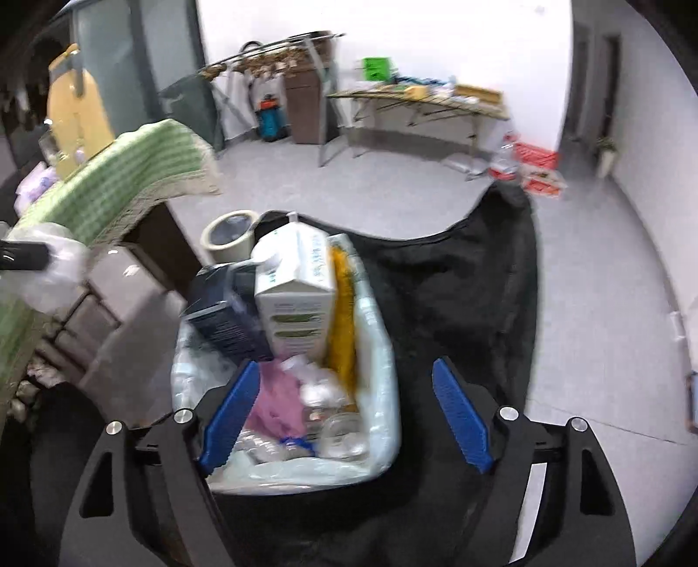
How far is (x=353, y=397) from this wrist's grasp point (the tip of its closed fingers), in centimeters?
19.1

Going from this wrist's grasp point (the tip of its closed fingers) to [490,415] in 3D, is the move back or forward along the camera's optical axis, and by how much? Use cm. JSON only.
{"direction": "back", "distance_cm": 6.0}

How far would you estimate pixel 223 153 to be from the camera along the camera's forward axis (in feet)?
7.575

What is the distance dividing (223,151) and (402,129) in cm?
183.1

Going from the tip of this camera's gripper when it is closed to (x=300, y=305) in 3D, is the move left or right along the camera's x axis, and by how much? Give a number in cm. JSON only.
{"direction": "left", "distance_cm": 4.4}

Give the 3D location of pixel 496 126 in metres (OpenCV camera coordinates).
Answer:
(1.070, -1.169, 1.447)

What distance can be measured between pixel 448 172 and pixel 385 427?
1739 mm

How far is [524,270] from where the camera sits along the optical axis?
17.0 centimetres

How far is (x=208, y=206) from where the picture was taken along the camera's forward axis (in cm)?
156.4

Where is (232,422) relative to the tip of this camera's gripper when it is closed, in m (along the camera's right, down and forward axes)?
(-0.041, 0.009, -0.050)

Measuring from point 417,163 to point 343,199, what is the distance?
0.655 meters

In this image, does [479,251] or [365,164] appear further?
[365,164]

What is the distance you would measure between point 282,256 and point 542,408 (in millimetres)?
871

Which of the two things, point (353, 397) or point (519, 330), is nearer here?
point (519, 330)

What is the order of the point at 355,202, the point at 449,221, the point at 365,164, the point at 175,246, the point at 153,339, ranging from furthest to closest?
1. the point at 365,164
2. the point at 355,202
3. the point at 449,221
4. the point at 153,339
5. the point at 175,246

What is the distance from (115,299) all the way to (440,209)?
185.3 cm

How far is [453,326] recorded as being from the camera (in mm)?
294

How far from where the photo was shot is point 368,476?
0.163 m

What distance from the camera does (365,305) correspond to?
242 millimetres

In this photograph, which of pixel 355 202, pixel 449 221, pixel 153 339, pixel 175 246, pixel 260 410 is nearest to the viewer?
pixel 260 410

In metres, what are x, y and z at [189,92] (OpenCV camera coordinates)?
(-1.502, -1.882, 1.712)

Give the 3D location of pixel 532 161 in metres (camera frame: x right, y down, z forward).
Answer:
(1.298, -0.896, 1.395)

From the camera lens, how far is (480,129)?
1.530 metres

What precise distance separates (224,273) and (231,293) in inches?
1.11

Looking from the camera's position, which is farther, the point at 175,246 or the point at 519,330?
the point at 175,246

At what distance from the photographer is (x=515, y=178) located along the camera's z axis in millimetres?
1415

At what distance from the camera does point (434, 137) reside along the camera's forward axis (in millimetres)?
1803
